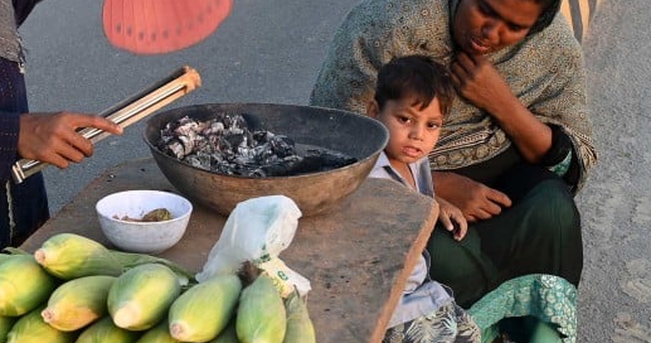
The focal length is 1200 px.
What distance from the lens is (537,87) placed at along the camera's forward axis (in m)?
3.40

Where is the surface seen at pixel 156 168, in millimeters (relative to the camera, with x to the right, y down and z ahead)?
(-366, -7, 2580)

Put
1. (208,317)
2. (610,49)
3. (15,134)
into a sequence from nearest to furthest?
(208,317)
(15,134)
(610,49)

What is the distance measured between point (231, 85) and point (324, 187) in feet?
10.3

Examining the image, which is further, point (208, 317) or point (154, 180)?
point (154, 180)

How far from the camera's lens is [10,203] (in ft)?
7.98

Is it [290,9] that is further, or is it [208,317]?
[290,9]

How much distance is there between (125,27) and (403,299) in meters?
0.90

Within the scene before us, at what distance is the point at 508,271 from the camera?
321 centimetres

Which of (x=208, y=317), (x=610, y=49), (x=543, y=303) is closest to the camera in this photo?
(x=208, y=317)

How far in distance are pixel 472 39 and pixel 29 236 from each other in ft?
4.46

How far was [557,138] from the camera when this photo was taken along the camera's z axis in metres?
3.38

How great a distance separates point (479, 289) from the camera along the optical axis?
3.20m

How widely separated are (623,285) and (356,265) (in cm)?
184

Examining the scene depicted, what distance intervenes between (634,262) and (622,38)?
2.44m

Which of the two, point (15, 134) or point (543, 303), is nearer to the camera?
point (15, 134)

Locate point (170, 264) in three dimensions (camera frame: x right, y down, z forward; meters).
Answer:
(-0.26, 0.16, 2.03)

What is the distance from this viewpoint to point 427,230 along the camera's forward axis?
7.66 feet

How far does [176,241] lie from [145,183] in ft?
1.08

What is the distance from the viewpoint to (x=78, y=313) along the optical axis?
1824 mm

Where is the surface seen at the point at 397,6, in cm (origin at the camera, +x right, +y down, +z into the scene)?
(20, -45, 331)

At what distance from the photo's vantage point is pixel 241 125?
257 cm

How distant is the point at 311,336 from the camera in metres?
1.80
